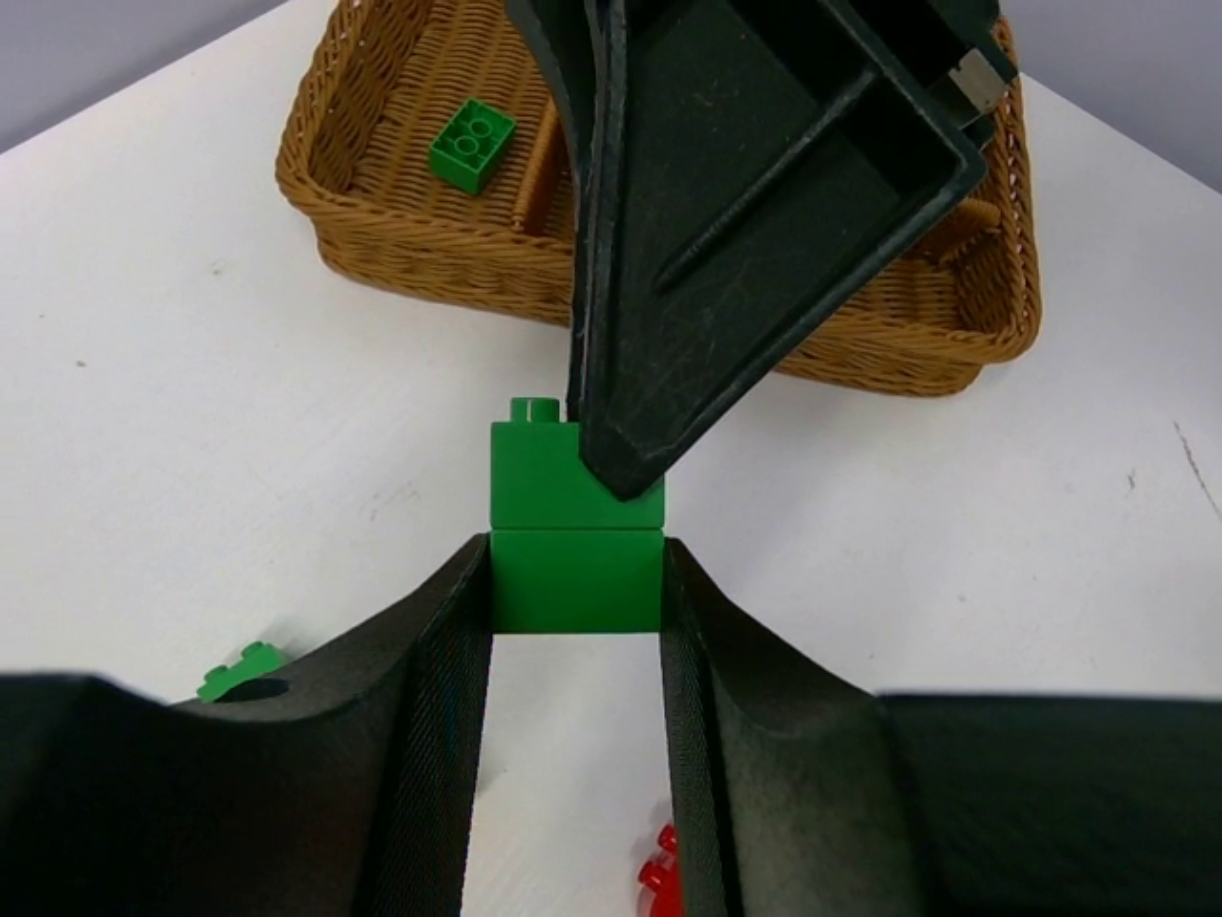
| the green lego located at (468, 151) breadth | 0.038m |
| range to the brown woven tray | 0.443m |
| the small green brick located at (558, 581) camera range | 0.133m |
